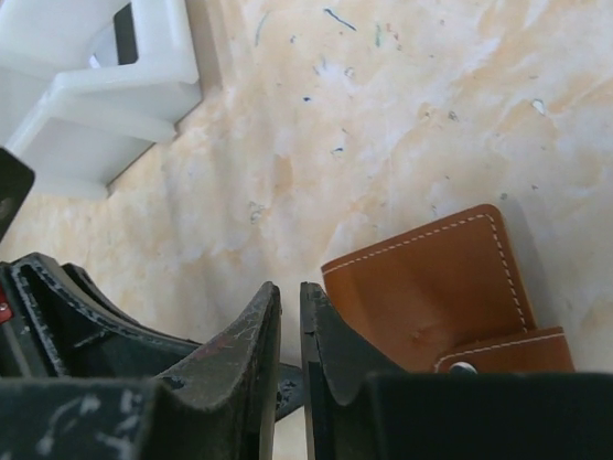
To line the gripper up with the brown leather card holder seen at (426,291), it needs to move 5cm right.
